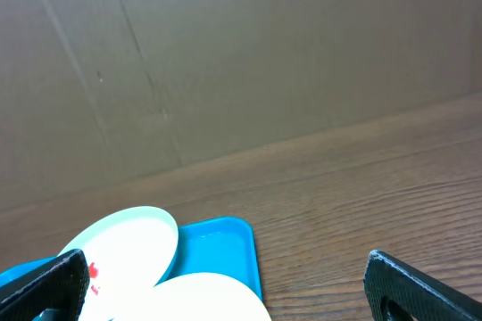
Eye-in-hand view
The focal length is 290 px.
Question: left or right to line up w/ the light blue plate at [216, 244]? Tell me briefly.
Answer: Should be left.

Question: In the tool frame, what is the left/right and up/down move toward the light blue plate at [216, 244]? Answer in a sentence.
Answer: You'd move 0.01 m left and 0.19 m down.

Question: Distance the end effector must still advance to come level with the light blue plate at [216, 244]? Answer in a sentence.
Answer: That'd be 0.23 m.

